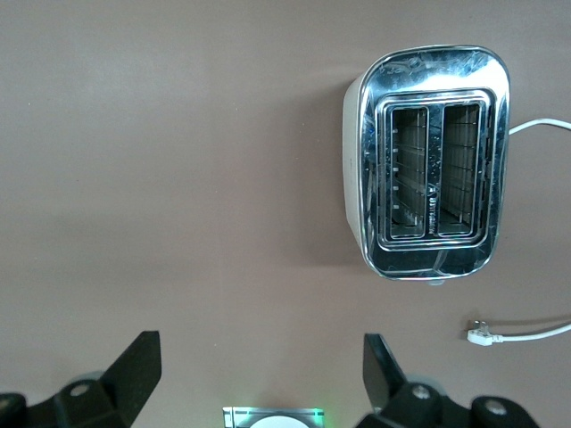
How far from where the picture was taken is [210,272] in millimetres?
601

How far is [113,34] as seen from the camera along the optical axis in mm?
509

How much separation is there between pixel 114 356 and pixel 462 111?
0.70 metres

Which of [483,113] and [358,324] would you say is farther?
[358,324]

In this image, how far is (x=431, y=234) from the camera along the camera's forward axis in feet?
1.26

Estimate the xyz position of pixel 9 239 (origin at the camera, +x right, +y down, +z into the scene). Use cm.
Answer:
(-48.7, 4.2, 59.8)

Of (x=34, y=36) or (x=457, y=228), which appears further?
(x=34, y=36)

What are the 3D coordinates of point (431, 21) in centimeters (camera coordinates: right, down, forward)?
(20.6, -27.8, 49.1)

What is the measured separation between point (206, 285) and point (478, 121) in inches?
18.86

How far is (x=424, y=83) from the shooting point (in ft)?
1.12

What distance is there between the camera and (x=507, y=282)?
584 millimetres

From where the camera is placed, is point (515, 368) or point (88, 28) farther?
point (515, 368)

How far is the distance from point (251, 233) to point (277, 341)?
8.39 inches

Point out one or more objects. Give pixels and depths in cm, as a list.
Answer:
- unplugged plug (482,336): 58.8 cm

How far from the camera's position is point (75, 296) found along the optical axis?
62.4 centimetres

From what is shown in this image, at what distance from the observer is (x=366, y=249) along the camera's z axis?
39.2 centimetres

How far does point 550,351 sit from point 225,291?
1.943ft

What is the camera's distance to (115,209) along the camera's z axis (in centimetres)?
57.8
